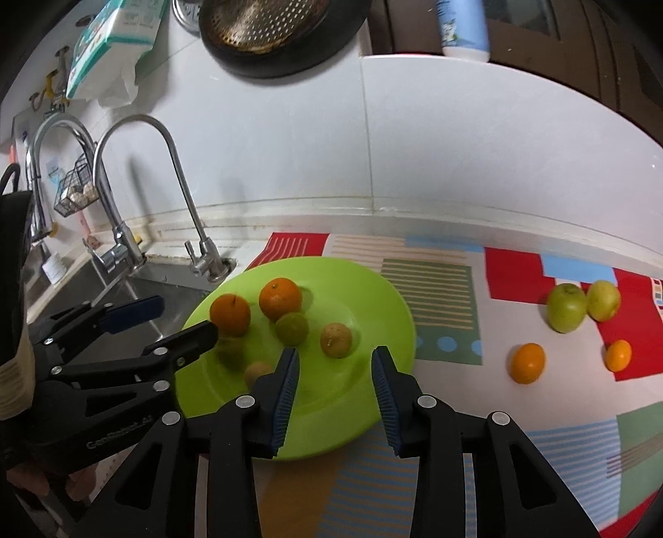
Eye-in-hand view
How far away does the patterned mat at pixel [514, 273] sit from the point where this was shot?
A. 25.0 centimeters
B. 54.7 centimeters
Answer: A
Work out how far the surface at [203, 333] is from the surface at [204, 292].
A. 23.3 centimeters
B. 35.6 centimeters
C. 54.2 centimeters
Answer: A
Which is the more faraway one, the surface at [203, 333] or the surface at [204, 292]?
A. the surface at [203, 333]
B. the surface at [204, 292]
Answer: B
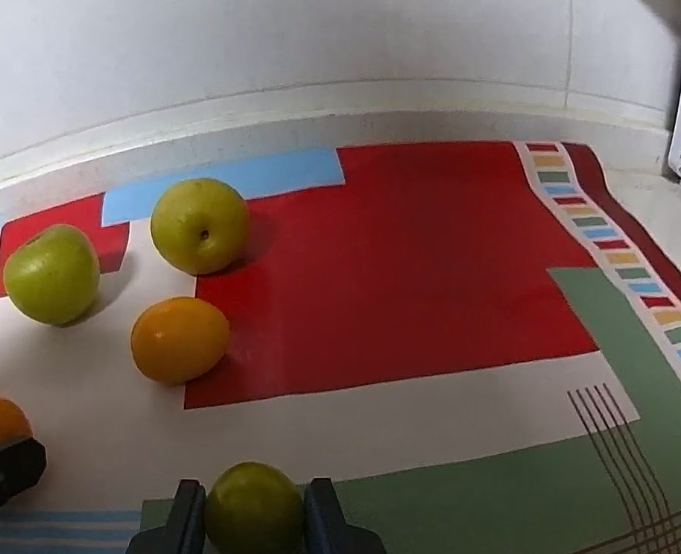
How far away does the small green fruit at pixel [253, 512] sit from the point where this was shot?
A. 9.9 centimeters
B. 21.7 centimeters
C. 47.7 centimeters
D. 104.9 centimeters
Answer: A
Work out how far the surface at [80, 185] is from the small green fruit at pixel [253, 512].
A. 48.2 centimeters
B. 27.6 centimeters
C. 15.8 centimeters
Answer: B
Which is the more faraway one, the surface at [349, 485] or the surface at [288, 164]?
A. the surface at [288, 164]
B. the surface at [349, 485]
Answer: A
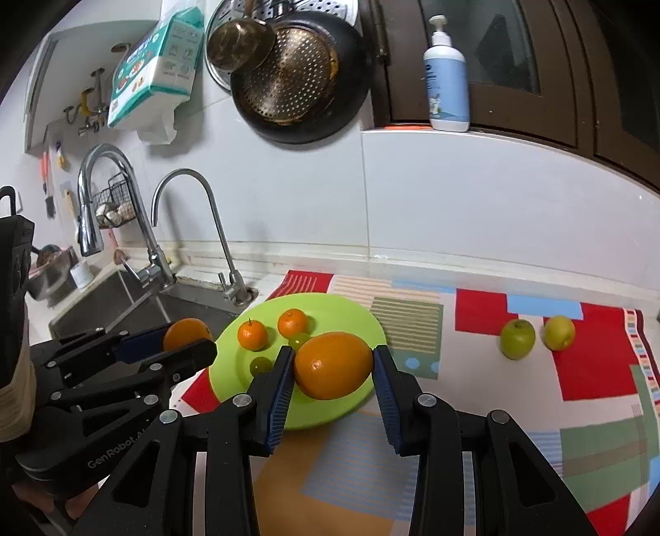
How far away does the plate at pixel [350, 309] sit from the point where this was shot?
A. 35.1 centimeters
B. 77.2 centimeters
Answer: A
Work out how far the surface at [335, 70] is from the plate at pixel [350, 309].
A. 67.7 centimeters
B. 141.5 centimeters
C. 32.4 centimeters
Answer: C
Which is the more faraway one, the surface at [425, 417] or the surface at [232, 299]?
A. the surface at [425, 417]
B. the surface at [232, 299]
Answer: B
